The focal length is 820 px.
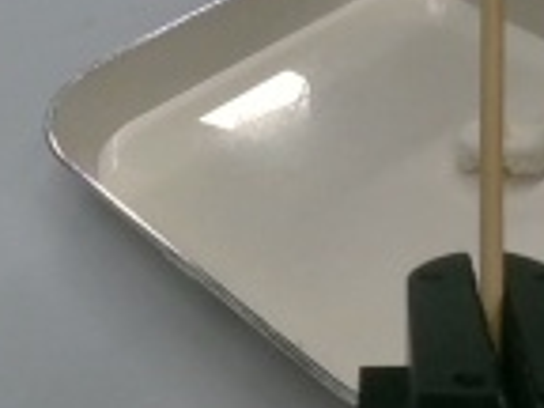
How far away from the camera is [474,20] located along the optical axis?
10.23 inches

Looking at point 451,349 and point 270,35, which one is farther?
point 270,35

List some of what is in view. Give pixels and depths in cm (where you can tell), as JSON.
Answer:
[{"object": "white square tray", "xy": [164, 66], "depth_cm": 23.9}, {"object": "thin wooden skewer", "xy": [493, 88]}]

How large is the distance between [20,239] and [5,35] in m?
0.096

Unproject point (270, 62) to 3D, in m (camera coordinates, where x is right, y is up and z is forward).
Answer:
(0.000, 0.042, 0.253)

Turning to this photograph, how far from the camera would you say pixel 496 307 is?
3.58 inches

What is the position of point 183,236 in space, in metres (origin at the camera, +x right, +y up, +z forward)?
(-0.021, -0.008, 0.204)

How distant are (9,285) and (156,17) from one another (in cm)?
11.6

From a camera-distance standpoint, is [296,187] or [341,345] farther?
[296,187]

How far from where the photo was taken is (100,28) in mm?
279

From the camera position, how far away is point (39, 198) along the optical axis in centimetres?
22.1

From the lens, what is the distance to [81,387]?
0.176 metres

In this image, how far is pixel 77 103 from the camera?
0.224 metres

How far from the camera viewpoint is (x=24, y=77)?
262 millimetres

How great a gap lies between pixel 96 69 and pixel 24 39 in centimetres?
6.1

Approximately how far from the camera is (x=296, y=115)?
0.234 metres

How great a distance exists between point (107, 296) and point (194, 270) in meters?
0.030

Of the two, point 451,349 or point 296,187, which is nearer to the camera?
point 451,349
